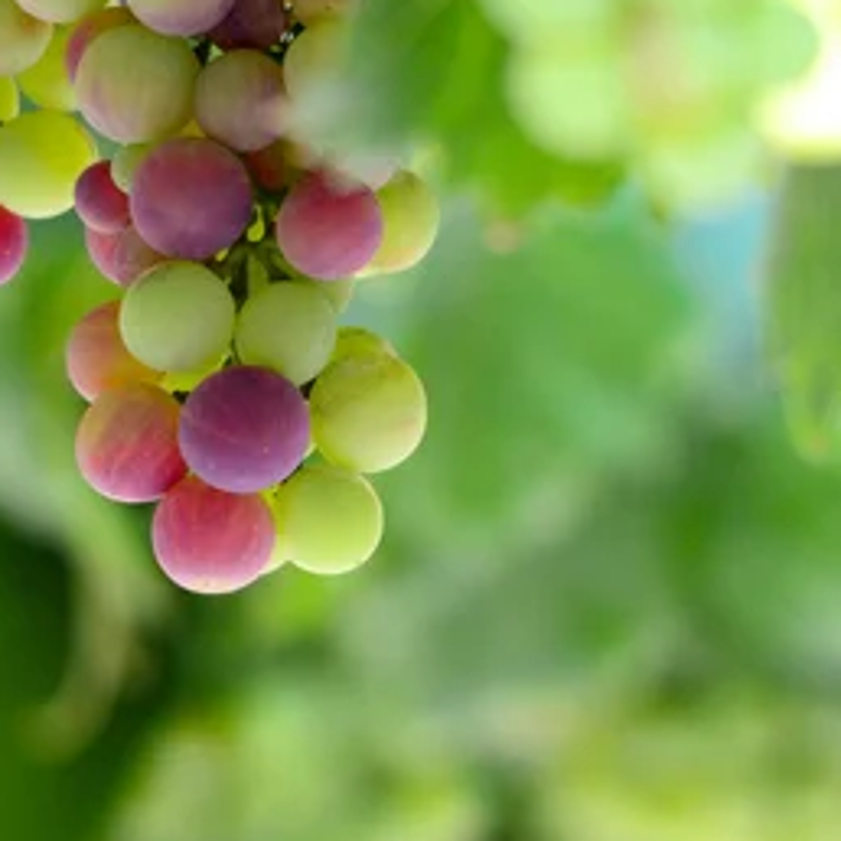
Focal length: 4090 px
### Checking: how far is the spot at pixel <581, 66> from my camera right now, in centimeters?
39.7 cm

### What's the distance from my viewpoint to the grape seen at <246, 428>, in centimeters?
50.1 cm

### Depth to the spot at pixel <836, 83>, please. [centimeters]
42.0 cm

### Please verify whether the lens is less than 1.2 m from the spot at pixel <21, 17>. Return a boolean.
true

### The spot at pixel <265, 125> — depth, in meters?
0.521 m

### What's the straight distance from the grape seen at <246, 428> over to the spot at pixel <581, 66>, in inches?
4.5 in

